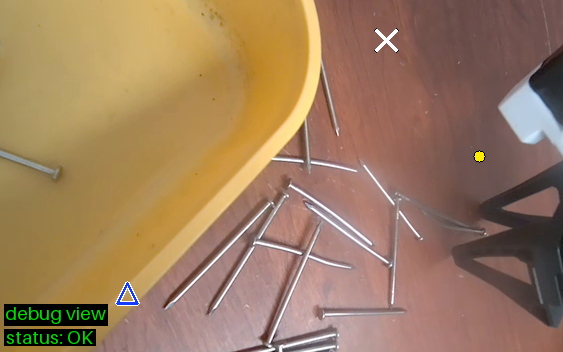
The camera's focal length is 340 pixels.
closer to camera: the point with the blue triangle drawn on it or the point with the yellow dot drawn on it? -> The point with the blue triangle drawn on it
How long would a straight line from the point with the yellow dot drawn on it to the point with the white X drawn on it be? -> 11.9 centimeters
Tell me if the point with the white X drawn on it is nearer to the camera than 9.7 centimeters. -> No
